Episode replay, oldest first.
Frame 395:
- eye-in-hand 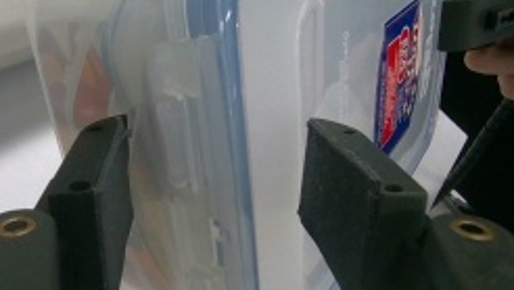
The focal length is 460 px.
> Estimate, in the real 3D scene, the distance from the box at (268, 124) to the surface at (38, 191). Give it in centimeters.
16.5
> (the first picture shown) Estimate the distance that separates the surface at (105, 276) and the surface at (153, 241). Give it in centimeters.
5.7
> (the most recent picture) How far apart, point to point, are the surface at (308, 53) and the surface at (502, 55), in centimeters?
19.8
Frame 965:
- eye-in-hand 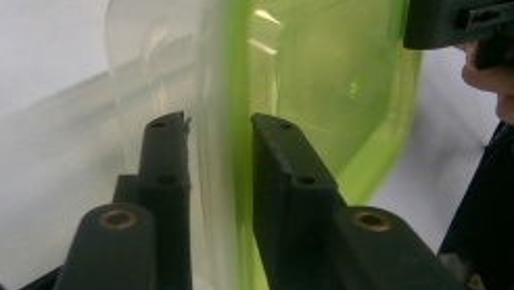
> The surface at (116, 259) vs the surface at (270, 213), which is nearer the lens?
surface at (116, 259)
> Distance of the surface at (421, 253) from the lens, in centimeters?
7.3
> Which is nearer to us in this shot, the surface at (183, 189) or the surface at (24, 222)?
surface at (183, 189)
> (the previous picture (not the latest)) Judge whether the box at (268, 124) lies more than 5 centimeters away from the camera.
Yes.
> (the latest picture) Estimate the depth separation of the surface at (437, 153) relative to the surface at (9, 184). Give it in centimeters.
22.5
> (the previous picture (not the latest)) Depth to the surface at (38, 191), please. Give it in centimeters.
22.9
